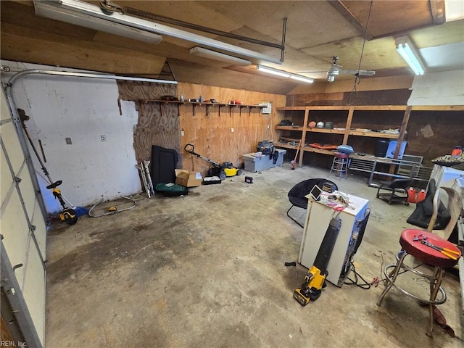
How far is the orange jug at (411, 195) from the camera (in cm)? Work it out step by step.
Edges: (412, 187), (411, 203)
True size ≈ 32.1 cm
Apparent size = √((412 − 411)² + (203 − 187)²) = 16 px
Focal length ≈ 190 px
Distance = focal length × true size / apparent size = 190 × 32.1 / 16 = 381.2 cm
